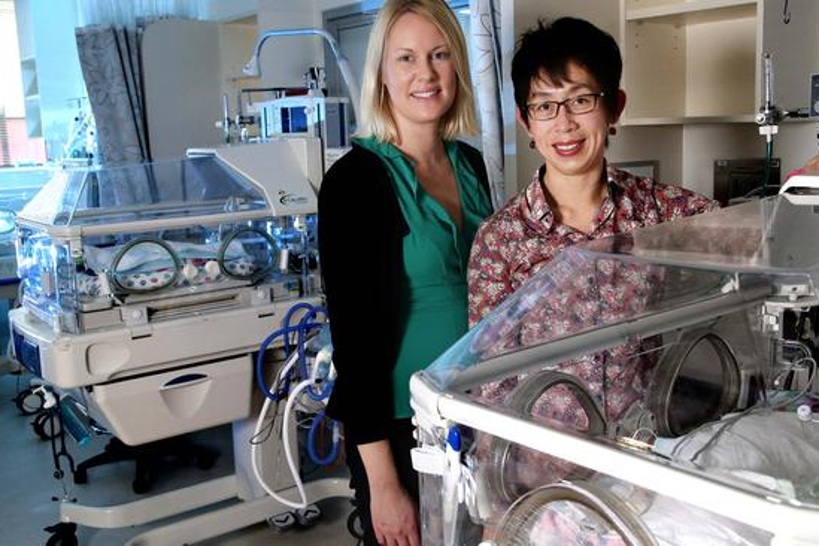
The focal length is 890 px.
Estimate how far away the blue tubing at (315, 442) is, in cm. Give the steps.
Opposite edges: (324, 412), (319, 466)
Actual span ≈ 14.4 cm
Span in pixels = √((324 - 319)² + (466 - 412)²) = 54 px
Depth = focal length × actual span / span in pixels = 890 × 14.4 / 54 = 237.3 cm
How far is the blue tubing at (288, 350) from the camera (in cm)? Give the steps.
Opposite edges: (289, 325), (263, 395)
Actual span ≈ 21.2 cm
Span in pixels = √((289 - 263)² + (395 - 325)²) = 75 px
Depth = focal length × actual span / span in pixels = 890 × 21.2 / 75 = 251.6 cm
